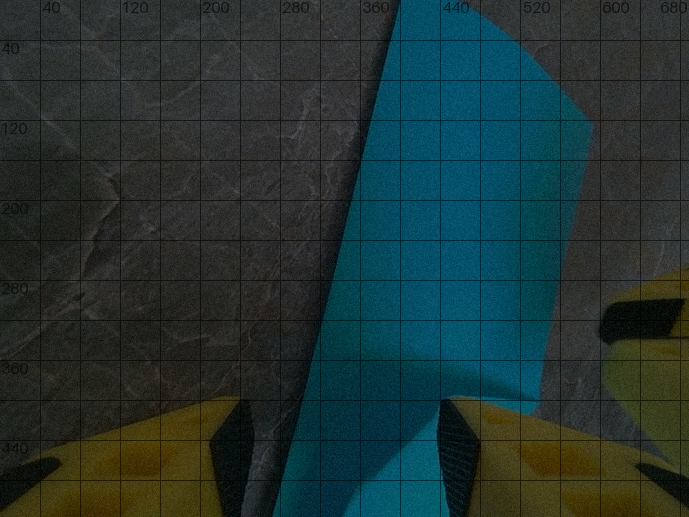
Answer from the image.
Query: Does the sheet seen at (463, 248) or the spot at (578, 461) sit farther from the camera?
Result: the sheet seen at (463, 248)
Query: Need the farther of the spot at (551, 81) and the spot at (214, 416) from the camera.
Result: the spot at (551, 81)
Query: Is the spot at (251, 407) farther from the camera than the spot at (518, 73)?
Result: no
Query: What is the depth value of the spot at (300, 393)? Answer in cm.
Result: 10 centimetres
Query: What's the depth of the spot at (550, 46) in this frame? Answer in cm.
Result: 15 centimetres
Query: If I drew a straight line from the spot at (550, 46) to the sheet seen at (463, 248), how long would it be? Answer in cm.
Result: 9 centimetres
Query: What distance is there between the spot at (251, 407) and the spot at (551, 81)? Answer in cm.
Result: 15 centimetres
